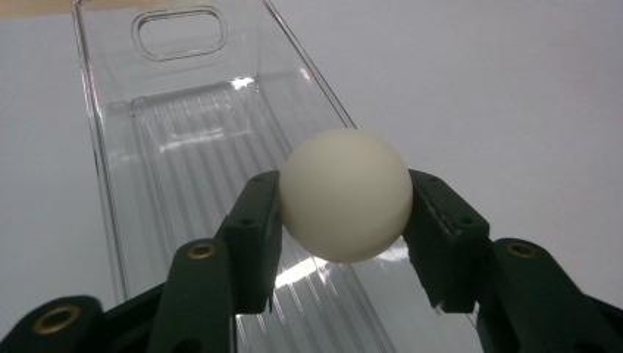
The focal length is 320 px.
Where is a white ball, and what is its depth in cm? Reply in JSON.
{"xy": [344, 180], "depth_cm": 6.8}
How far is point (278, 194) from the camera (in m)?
0.092
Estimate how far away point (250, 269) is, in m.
0.073
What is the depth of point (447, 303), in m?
0.074
